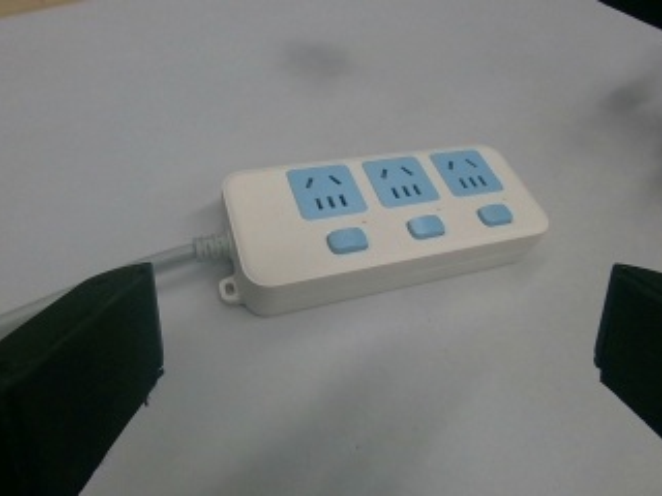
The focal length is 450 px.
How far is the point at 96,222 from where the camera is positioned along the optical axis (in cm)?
23.5

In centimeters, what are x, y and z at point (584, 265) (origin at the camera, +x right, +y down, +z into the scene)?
(15.1, 1.0, 26.5)

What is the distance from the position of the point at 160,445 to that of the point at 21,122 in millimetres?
215

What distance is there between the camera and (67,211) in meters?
0.237

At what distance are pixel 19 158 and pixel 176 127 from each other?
0.088 m

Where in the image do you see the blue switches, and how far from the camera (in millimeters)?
[427,230], 220 millimeters

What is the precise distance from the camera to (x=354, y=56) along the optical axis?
36.6cm

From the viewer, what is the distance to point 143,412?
183 mm

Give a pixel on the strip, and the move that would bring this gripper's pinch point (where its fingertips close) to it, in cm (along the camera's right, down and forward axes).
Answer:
[385, 220], offset (1.6, -2.1, 11.0)

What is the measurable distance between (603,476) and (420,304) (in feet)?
0.354

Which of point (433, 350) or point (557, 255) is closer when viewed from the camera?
point (433, 350)

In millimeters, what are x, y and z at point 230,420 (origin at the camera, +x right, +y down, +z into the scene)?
(-41, 71, 186)

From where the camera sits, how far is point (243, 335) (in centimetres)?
20.8

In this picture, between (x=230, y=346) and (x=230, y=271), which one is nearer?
(x=230, y=346)

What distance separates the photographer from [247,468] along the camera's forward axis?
0.576 feet

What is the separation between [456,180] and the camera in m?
0.248

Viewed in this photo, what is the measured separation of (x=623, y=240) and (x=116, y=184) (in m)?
0.309

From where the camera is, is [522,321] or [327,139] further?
[327,139]

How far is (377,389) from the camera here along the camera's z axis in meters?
0.202
